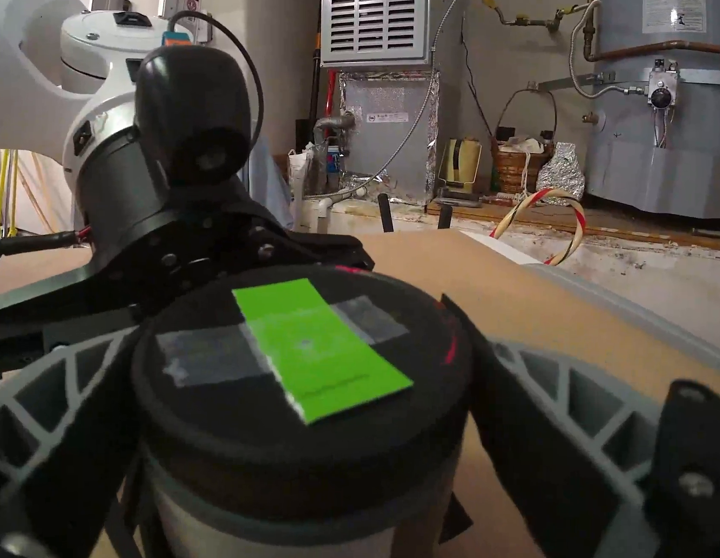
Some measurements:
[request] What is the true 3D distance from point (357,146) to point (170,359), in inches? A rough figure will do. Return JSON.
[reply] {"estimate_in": 58}
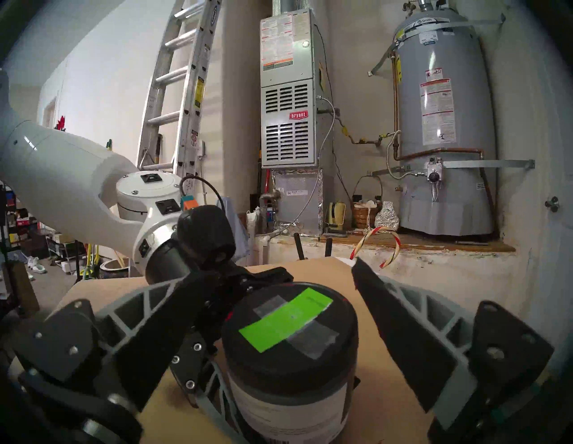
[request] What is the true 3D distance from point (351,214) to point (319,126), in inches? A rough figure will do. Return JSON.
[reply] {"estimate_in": 26}
